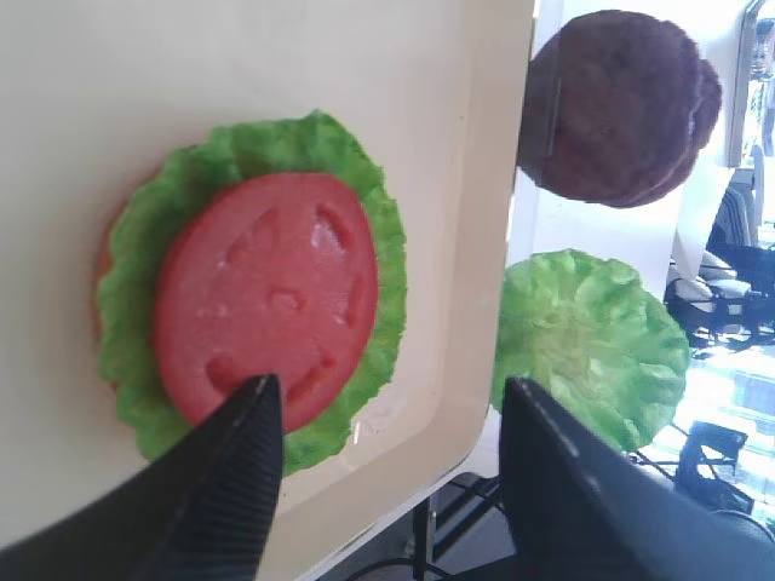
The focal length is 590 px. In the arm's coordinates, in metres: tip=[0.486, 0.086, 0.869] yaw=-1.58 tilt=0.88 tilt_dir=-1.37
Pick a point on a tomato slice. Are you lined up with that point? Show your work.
Tomato slice: pixel (267, 297)
Going straight down, the gripper lands at: (222, 340)
Gap right in the picture ≈ 0.016 m
Gap up in the picture ≈ 0.008 m
Picture right, in the arm's axes = (cos(yaw), sin(yaw)) = (cos(-1.58), sin(-1.58)) = (-0.009, -1.000)
Picture up, in the arm's axes = (-sin(yaw), cos(yaw)) = (1.000, -0.009)
Move = gap right · picture right + gap up · picture up = 0.016 · (-0.009, -1.000) + 0.008 · (1.000, -0.009) = (0.008, -0.016) m
New position = tip + move = (0.486, 0.086) + (0.008, -0.016) = (0.494, 0.070) m
Length of the move = √(0.008² + (-0.016)²) = 0.018 m
Lined up (within 0.02 m)? 0.018 < 0.02, so yes
